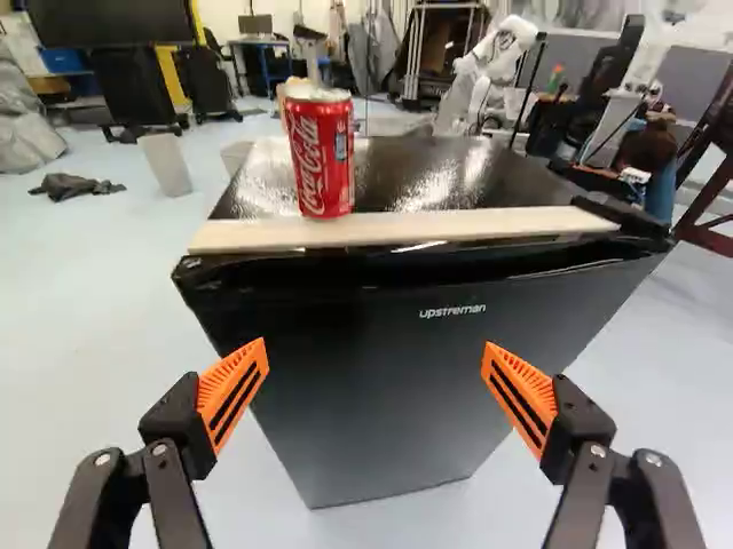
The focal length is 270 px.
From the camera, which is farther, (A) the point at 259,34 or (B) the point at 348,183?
(A) the point at 259,34

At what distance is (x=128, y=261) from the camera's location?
1.480 metres

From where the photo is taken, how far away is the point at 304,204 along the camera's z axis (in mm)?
270

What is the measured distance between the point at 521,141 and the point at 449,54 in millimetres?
3680

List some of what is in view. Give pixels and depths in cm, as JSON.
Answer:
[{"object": "pale strip", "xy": [458, 224], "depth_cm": 28.3}, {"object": "fridge", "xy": [378, 400], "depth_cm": 37.6}, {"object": "red can", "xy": [323, 159], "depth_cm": 23.6}]

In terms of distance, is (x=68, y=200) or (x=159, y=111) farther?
(x=159, y=111)

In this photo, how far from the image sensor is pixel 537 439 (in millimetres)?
122

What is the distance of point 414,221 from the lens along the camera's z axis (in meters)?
0.283

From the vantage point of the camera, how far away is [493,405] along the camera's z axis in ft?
1.510

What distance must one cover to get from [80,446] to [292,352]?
103.7 cm

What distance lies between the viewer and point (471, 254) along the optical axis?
263mm

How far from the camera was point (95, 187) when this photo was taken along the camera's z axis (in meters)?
2.118

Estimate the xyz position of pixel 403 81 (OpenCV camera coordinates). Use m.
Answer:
(0.505, -4.090, 5.471)

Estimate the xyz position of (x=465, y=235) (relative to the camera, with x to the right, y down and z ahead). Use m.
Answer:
(0.085, -0.050, 0.269)

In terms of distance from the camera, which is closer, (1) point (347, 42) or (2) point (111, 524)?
(2) point (111, 524)

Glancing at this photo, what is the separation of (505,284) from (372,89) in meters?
8.642

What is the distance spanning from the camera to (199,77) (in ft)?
12.101

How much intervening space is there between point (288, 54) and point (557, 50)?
17.848 ft
